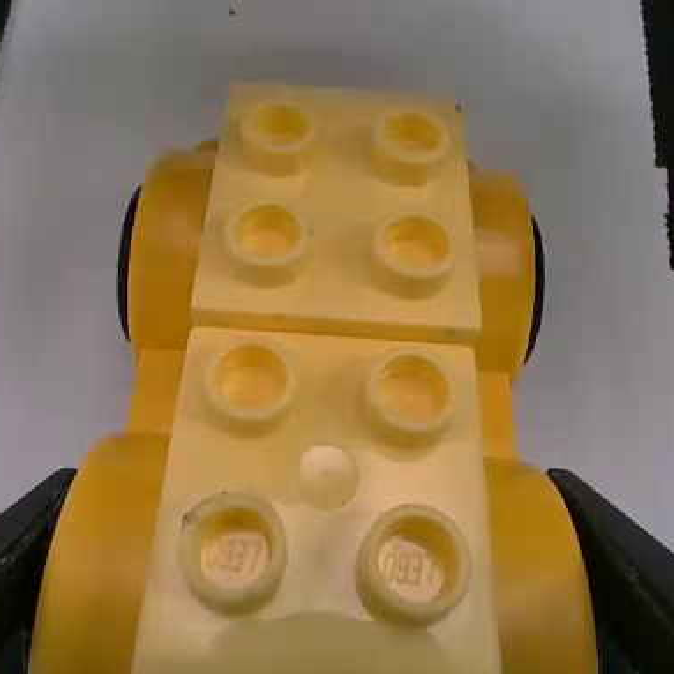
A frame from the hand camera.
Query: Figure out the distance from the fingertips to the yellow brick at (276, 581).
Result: 36 millimeters from the fingertips.
